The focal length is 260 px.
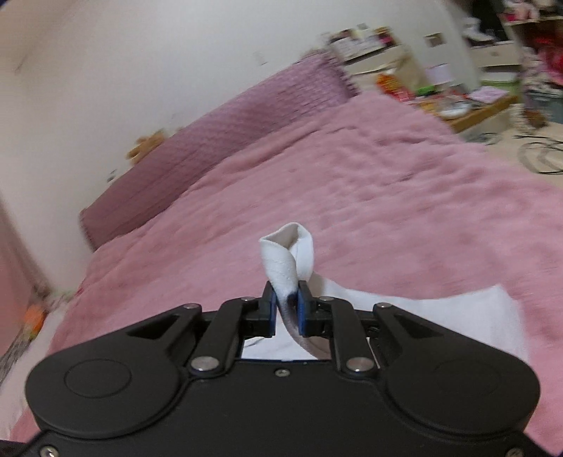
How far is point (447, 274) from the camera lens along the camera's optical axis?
0.299 meters

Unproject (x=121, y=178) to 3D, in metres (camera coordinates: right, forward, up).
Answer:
(-1.044, 1.470, 0.337)

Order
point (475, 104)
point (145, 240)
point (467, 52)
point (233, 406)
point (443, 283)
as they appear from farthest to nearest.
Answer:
point (467, 52), point (145, 240), point (475, 104), point (443, 283), point (233, 406)

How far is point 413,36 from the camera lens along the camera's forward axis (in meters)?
1.274

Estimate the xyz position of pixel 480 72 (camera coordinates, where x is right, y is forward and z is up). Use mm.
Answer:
(1542, 1323, 1221)

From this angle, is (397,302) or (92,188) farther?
(92,188)

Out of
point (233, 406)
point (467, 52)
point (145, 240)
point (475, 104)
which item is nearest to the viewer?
point (233, 406)

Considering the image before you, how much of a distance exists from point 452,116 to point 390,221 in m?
0.567

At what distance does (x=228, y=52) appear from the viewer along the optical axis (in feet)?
4.445

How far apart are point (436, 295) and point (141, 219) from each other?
5.138ft

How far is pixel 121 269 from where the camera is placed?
1011mm

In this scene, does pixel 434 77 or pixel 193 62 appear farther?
pixel 193 62

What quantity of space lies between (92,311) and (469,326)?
1.278m

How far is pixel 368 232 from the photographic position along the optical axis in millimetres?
488

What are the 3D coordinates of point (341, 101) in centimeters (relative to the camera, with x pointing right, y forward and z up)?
(31.0, 123.2, 66.5)

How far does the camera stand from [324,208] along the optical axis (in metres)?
0.687

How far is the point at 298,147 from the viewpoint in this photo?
1.124m

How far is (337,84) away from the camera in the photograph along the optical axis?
121.0 centimetres

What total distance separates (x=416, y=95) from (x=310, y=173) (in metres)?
0.747

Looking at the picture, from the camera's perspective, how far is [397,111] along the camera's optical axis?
2.675 feet

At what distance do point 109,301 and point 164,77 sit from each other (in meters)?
1.380

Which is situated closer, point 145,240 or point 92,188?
point 145,240

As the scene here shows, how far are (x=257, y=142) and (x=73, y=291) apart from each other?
4.765 ft
